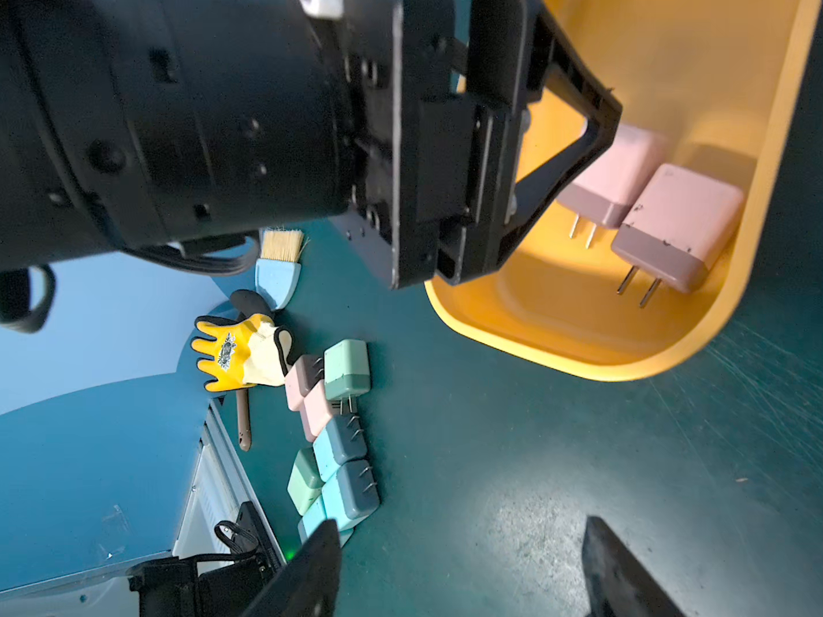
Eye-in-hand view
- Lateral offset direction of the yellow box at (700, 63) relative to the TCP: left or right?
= right
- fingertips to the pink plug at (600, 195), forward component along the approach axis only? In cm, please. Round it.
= 15
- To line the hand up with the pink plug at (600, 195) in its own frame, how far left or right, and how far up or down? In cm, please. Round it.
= right: 7, then up: 6
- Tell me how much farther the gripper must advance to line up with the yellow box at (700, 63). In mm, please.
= 181
